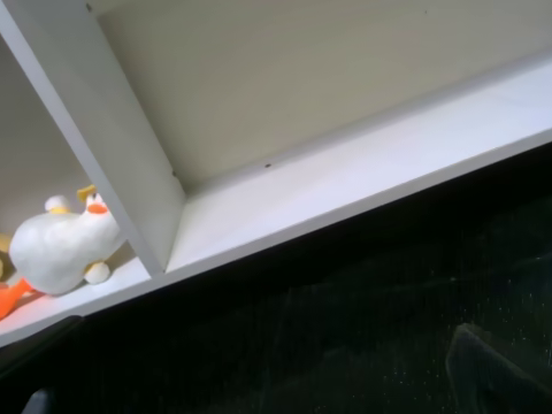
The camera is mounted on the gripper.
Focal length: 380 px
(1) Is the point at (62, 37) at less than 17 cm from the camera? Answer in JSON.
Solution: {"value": false}
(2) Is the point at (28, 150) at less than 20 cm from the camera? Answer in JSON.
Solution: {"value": false}
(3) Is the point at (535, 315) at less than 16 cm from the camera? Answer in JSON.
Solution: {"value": false}
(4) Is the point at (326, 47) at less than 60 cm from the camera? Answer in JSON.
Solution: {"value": true}
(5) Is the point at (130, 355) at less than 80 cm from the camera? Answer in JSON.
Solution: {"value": true}
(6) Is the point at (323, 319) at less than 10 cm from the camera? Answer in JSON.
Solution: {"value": false}
